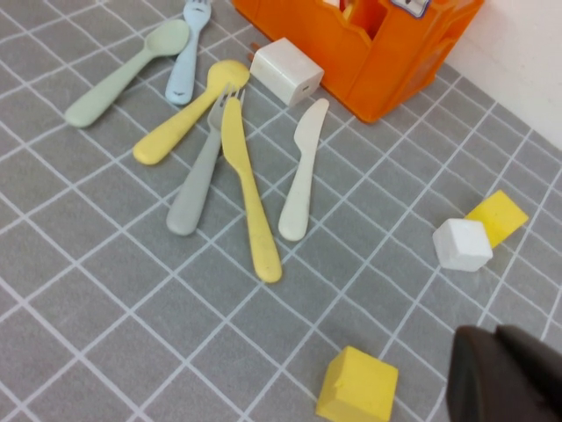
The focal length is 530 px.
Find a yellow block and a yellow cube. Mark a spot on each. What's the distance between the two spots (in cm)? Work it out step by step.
Yellow block: at (500, 214), depth ~ 45.7 cm
Yellow cube: at (360, 382), depth ~ 32.7 cm
Difference in the image plane ~ 17.4 cm
Depth difference = 45.7 - 32.7 = 13.0 cm
Distance = sqrt(difference in the image plane**2 + depth difference**2) = sqrt(17.4**2 + 13.0**2) = 21.7 cm
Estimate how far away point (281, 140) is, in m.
0.48
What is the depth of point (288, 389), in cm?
34.9
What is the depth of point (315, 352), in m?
0.37
